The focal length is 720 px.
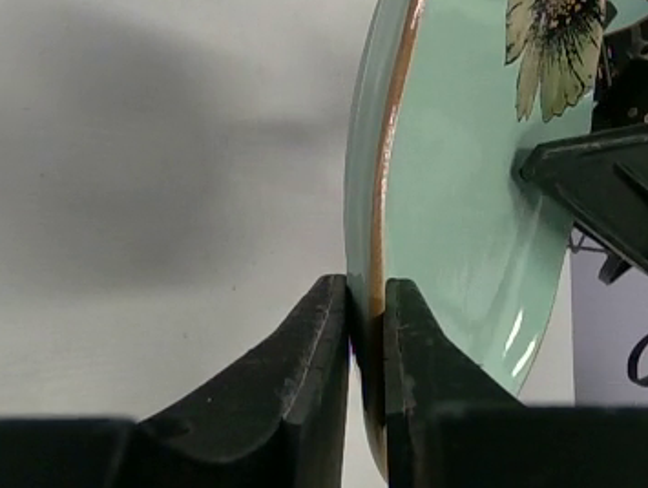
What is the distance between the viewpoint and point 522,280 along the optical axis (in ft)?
0.791

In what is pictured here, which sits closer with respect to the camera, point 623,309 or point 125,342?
point 125,342

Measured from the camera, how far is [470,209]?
20.5 cm

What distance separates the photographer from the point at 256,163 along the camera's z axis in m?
0.389

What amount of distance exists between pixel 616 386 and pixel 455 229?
774 millimetres

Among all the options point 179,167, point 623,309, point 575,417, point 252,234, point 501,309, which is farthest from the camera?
point 623,309

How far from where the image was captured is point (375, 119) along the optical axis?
5.65 inches

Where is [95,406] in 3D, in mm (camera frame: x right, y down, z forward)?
(-93, 66, 307)

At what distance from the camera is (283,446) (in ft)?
0.249

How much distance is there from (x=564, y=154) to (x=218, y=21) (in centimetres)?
20.9

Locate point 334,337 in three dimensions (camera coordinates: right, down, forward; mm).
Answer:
(2, 15, 117)

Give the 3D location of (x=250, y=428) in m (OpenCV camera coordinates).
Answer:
(-0.007, 0.019, 0.074)

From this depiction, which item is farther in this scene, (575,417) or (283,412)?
(283,412)

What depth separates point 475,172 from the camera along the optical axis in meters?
0.206

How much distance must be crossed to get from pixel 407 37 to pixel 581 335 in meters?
0.835

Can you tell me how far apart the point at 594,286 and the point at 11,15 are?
0.778 metres

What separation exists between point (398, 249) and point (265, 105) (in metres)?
0.241

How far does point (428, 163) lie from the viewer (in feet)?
0.598

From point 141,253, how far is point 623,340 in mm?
719

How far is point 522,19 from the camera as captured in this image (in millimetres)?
206

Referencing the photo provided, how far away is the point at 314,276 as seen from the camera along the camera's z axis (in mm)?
430

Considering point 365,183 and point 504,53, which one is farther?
point 504,53

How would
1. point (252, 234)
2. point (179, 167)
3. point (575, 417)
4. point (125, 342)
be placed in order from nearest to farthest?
point (575, 417) < point (125, 342) < point (179, 167) < point (252, 234)
